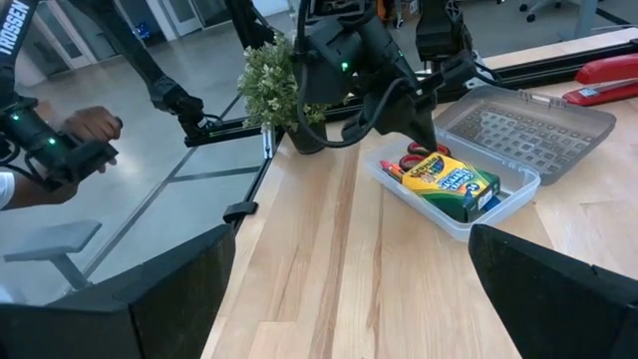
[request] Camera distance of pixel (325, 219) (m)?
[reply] 0.478 m
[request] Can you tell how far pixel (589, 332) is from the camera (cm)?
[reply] 6.4 cm
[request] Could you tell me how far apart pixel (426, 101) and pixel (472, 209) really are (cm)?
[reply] 14.0 cm
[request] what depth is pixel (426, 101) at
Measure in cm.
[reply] 38.8 cm
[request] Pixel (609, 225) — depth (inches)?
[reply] 13.6 in
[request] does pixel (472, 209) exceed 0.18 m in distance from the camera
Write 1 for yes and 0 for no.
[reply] 1
